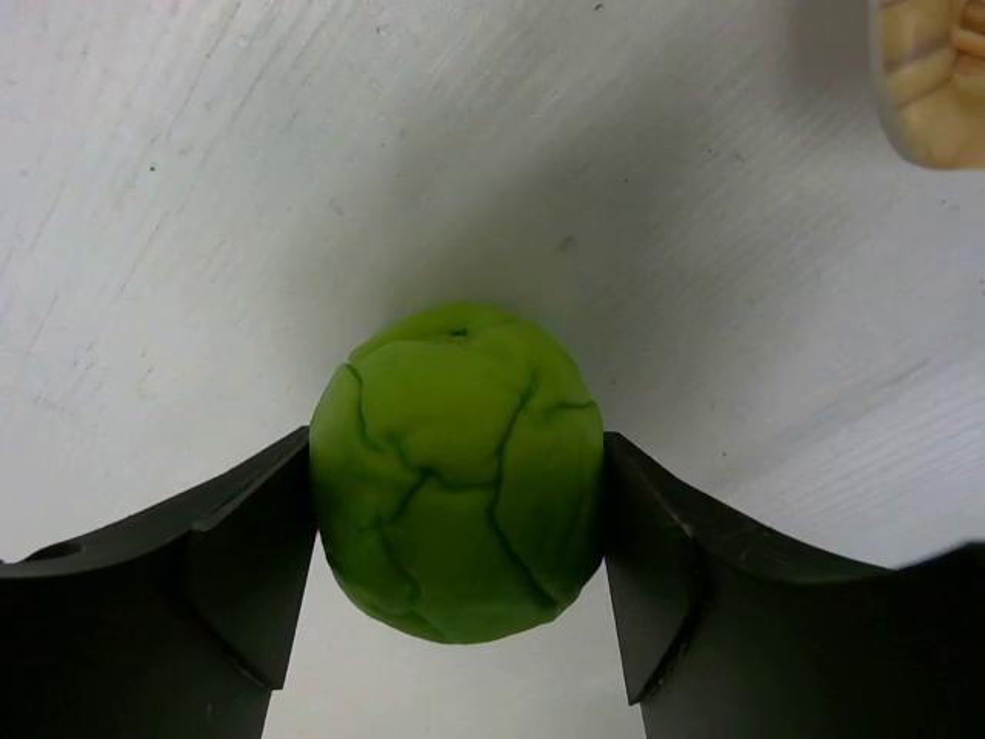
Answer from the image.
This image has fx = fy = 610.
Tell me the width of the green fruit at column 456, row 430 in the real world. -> roughly 5.7 cm
